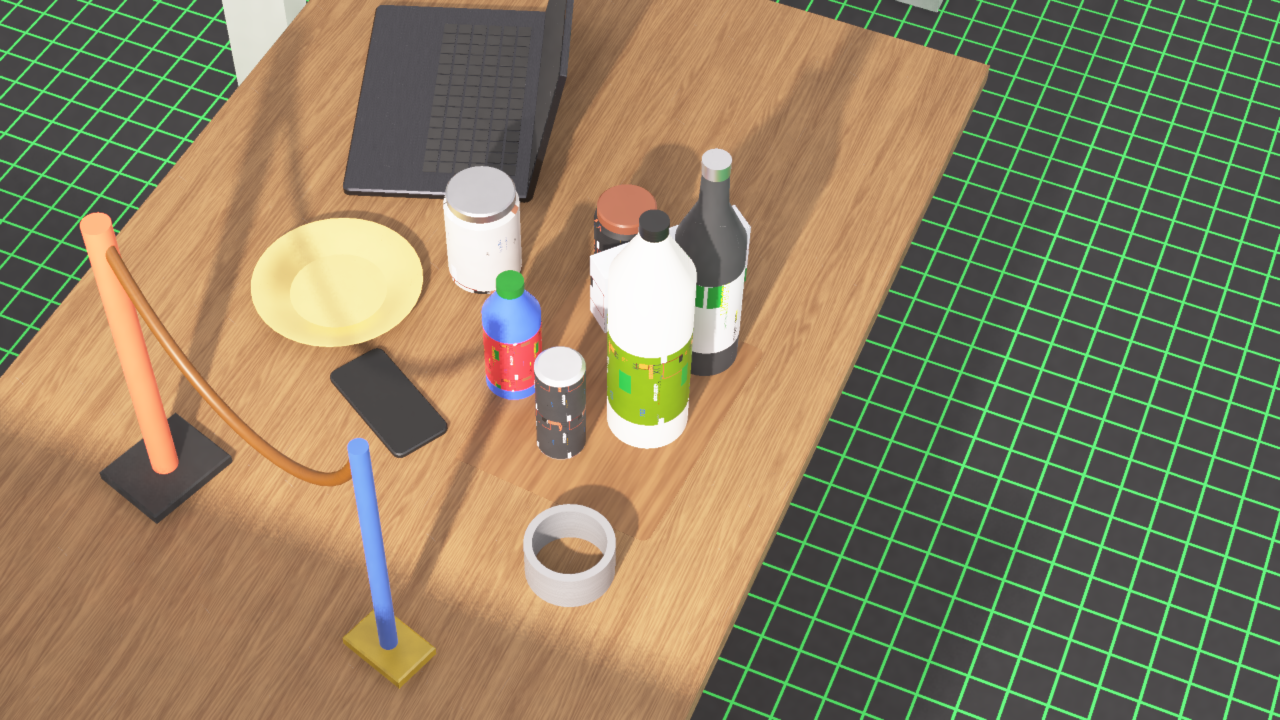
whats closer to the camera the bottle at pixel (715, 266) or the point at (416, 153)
The bottle at pixel (715, 266) is nearer.
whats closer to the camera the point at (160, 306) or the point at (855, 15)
The point at (160, 306) is nearer.
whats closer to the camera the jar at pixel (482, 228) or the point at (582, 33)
The jar at pixel (482, 228) is nearer.
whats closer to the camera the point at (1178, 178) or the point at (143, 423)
The point at (143, 423) is nearer.
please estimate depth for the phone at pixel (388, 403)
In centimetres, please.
It's about 211 cm away.
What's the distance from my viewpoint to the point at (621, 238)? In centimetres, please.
It's roughly 217 cm from the lens.
